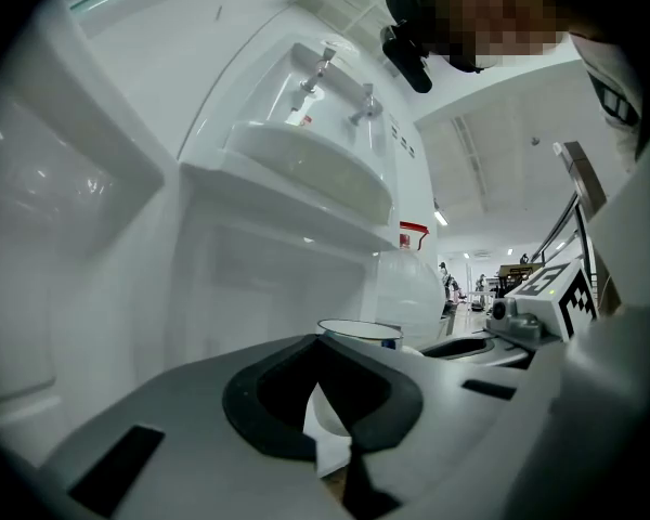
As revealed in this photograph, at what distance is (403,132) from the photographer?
1.081 meters

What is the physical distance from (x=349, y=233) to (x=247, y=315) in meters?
0.249

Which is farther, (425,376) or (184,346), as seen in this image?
(184,346)

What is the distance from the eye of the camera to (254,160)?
0.118 metres

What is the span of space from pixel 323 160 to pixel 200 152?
0.106 meters

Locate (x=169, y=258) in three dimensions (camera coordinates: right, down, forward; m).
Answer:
(-0.127, -0.001, 0.101)

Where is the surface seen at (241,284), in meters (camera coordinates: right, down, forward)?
(-0.162, 0.048, 0.291)

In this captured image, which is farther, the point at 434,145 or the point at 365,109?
the point at 434,145

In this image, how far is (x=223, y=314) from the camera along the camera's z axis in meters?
0.268

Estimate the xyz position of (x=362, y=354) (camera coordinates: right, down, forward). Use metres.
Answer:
(0.020, 0.050, 0.079)

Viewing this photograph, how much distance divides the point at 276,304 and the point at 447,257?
682.4 cm

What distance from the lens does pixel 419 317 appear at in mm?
375

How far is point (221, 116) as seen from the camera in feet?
0.338

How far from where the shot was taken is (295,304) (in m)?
0.354

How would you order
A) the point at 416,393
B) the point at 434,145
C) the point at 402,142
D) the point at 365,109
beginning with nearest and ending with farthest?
the point at 416,393, the point at 365,109, the point at 402,142, the point at 434,145

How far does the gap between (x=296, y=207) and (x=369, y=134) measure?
27.8cm

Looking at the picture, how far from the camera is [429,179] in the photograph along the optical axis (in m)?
1.283

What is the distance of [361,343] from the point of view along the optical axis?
0.094 m

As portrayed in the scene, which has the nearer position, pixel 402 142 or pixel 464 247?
pixel 402 142

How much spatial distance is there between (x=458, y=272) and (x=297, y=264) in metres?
6.634

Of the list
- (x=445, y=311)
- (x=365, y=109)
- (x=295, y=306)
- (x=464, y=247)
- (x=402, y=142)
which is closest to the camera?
(x=365, y=109)

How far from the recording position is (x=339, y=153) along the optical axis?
0.137 metres

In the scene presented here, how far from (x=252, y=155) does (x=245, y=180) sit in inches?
0.93
